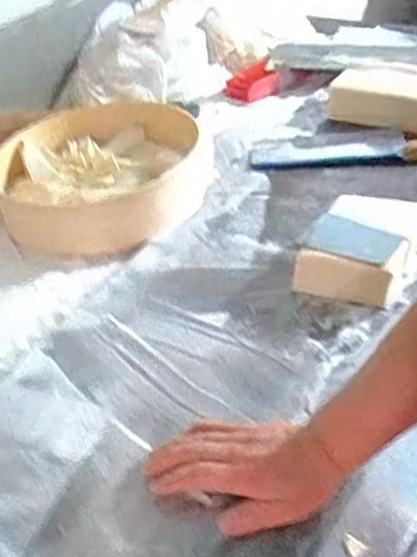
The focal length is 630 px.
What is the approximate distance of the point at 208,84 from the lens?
135.8 cm

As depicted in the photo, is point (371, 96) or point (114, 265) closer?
point (114, 265)

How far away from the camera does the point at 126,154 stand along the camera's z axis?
3.384ft

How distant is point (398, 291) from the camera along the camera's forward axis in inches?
30.04

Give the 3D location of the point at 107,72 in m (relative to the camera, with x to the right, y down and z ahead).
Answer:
(-0.189, -0.375, 1.206)

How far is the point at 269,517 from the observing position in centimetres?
50.2

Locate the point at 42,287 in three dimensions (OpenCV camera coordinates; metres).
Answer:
(-0.217, 0.012, 0.813)

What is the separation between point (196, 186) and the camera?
121.8 centimetres

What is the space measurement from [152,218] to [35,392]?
1.016 ft

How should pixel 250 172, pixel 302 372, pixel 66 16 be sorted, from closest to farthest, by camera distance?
pixel 302 372 < pixel 250 172 < pixel 66 16

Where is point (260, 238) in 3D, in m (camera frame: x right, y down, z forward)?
(0.067, -0.051, 0.876)

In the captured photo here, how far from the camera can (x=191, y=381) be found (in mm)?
651

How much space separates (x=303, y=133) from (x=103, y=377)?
64.1cm

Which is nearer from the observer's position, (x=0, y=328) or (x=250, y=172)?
(x=0, y=328)

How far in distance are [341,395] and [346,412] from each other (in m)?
0.018

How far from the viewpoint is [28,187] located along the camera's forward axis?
98.8 cm

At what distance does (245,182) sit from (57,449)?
55.3 cm

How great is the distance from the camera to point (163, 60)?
4.067ft

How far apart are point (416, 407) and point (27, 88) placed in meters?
1.043

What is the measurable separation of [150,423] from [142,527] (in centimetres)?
11.5

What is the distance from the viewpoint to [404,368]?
0.507 meters

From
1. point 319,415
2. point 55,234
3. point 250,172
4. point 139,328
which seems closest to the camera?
point 319,415

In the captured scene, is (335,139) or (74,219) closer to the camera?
(74,219)
